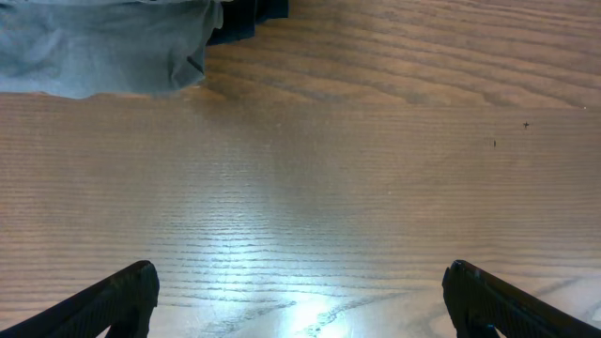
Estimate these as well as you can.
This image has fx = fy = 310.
The lateral correction needed for the black cloth garment at <249, 18> is to the left.
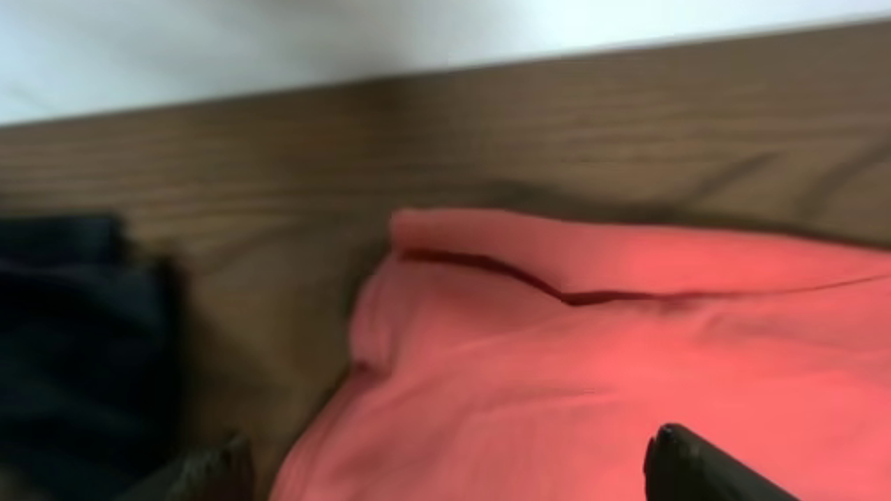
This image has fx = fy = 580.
The lateral correction needed for the black cloth garment at <30, 323> is to the left.
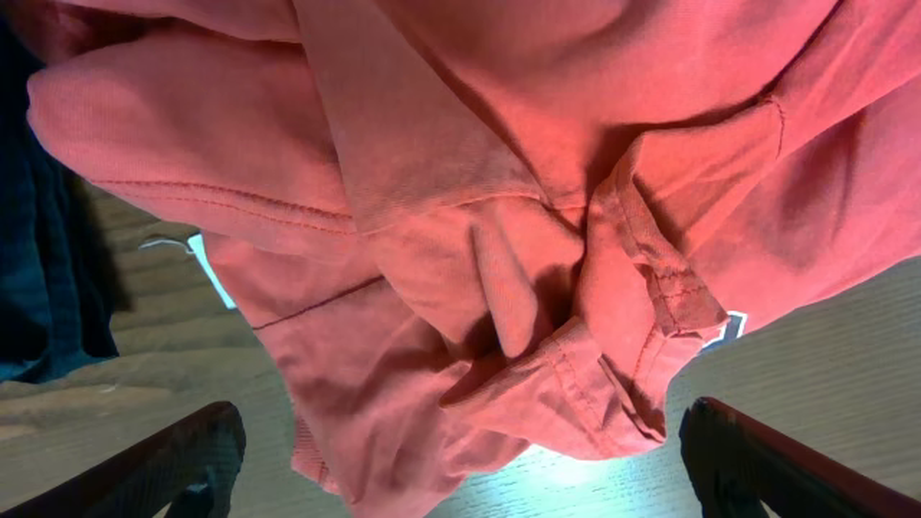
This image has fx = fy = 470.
The lateral correction needed for the black cloth garment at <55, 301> is to the left.
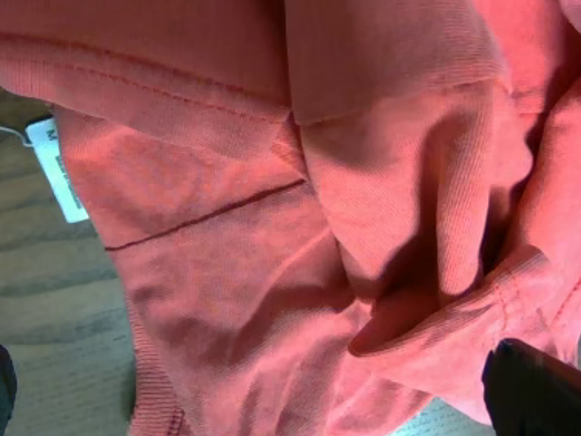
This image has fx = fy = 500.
The lateral correction needed for the small white tag is to the left.
